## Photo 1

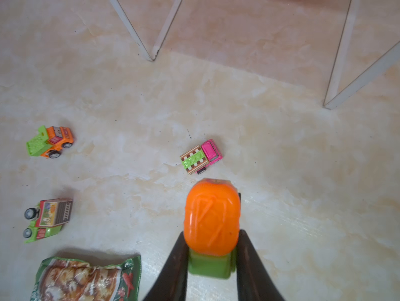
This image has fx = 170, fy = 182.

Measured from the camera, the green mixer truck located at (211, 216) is 7.2 cm away.
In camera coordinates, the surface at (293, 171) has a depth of 21.4 cm.
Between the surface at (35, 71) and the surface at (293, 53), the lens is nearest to the surface at (293, 53).
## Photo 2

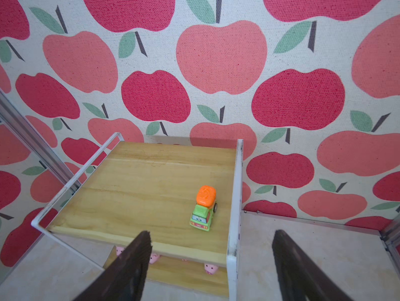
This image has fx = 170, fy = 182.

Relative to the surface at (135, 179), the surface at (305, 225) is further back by 21.5 cm.
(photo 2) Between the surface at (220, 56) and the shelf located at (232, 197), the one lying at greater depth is the surface at (220, 56).
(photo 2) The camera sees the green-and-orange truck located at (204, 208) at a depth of 23.2 cm.
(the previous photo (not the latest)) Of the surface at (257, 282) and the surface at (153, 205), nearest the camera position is the surface at (257, 282).
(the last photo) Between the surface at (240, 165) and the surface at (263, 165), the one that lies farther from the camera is the surface at (263, 165).
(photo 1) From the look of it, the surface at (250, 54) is 25.4 cm from the camera.
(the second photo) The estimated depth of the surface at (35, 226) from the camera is 26.3 cm.
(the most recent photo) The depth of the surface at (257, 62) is 32.3 cm.
